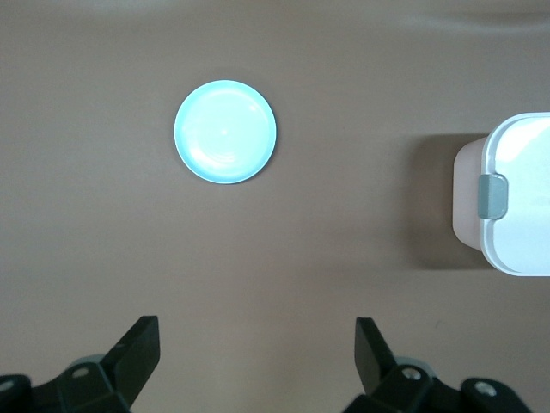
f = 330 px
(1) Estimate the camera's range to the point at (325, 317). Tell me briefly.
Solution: It's 64.5 cm away.
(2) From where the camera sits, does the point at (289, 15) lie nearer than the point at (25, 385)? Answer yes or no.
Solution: No.
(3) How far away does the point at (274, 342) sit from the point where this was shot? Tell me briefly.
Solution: Roughly 64.8 cm.
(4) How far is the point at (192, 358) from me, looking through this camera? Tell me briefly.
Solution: The point at (192, 358) sits about 65.0 cm away.
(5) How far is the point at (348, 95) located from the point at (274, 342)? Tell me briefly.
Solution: About 49.0 cm apart.
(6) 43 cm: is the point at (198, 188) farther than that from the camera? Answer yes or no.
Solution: Yes.
